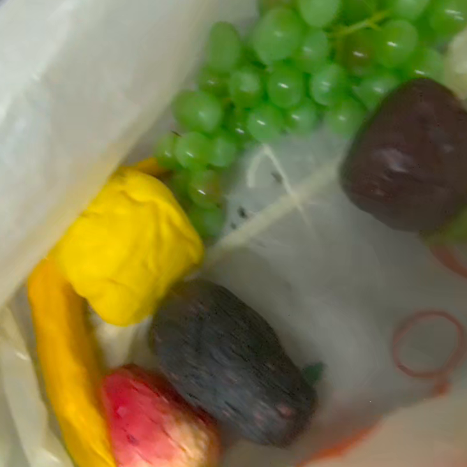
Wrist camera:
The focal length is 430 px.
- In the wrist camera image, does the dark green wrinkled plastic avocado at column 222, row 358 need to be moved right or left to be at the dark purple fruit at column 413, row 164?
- Right.
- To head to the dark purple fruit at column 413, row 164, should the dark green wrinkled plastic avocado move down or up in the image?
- Up.
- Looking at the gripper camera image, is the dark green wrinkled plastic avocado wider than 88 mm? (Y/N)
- N.
